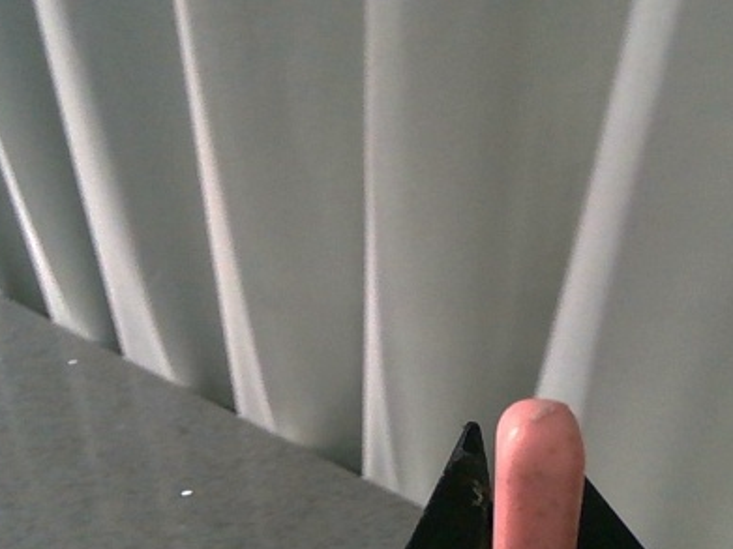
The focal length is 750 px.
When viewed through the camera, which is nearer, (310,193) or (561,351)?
(561,351)

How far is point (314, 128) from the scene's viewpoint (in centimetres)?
47.6

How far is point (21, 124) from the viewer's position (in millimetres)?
644

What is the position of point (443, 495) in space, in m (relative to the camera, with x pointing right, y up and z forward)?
(0.008, -0.024, 0.081)

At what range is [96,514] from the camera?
579 mm

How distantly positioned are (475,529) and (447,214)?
0.359m

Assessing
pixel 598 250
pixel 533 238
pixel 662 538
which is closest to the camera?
pixel 598 250

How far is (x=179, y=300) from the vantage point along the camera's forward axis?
2.132ft

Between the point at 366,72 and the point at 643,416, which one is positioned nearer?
the point at 366,72

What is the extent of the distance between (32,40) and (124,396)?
0.310m

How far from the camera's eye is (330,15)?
16.83 inches

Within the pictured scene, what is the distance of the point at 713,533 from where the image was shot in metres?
0.462

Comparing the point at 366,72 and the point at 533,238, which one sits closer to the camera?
the point at 366,72

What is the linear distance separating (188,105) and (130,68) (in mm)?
46

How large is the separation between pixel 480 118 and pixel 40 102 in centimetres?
40.7

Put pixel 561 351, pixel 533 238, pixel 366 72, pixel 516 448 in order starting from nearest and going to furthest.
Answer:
pixel 516 448 < pixel 366 72 < pixel 561 351 < pixel 533 238

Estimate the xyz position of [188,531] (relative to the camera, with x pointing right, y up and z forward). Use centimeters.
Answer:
(-13.1, -19.1, 56.3)

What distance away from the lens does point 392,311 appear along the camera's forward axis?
18.39 inches

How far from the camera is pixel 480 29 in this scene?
0.368 metres

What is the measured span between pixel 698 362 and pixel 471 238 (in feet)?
0.473

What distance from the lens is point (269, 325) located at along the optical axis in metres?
0.576

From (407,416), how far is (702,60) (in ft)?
1.041

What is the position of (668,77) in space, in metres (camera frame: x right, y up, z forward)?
(0.124, 0.081, 0.297)
